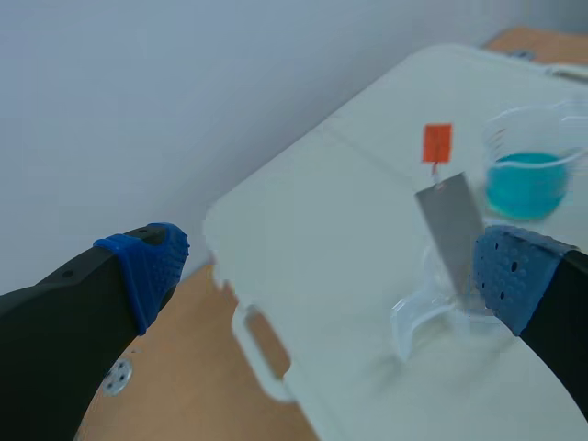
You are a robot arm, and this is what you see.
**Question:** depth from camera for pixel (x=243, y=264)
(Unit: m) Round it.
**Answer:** About 0.51m.

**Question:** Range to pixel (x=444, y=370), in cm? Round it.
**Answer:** 34cm from the camera.

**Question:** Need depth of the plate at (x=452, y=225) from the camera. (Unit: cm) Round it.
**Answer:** Depth: 32cm.

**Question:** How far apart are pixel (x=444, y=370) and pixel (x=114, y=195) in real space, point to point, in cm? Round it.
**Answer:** Straight line: 60cm.

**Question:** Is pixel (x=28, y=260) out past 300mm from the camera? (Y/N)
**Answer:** Y

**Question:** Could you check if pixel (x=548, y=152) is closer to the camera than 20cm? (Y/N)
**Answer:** N

